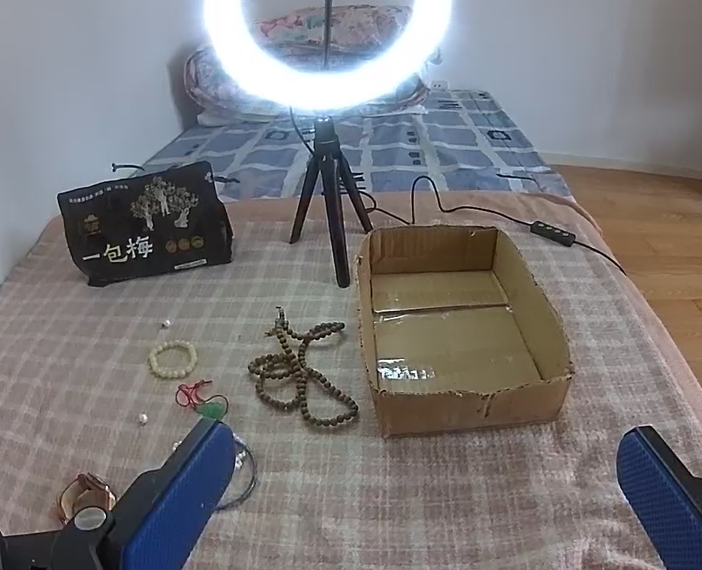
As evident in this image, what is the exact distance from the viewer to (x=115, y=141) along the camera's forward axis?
981 mm

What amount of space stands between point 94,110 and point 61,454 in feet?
2.637

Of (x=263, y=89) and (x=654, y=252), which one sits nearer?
(x=263, y=89)

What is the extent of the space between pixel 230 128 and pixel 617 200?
137.5 cm

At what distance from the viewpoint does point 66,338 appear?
0.508m

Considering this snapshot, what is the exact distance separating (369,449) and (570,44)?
70.31 inches

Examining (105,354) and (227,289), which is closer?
(105,354)

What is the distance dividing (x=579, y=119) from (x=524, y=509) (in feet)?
5.986

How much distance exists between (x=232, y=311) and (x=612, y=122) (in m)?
1.824

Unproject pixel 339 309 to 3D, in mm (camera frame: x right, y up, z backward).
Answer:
(-13, -28, -528)

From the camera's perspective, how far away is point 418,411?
1.123 ft

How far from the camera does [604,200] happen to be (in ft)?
4.909

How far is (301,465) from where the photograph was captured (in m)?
0.359

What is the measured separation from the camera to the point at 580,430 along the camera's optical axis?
356 mm

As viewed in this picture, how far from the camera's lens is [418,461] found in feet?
1.159

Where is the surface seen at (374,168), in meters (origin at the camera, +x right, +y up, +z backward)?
(0.045, 0.240, -0.934)

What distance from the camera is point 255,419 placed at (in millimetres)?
402

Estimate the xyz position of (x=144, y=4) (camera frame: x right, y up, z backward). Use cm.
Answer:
(-58.1, 73.2, -98.0)

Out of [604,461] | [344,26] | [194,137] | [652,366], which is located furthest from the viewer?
[194,137]

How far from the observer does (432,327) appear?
18.84 inches

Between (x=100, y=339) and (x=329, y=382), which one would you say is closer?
(x=329, y=382)

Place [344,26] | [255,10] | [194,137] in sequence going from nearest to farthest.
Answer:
[344,26]
[194,137]
[255,10]

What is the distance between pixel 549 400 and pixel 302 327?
0.273 meters
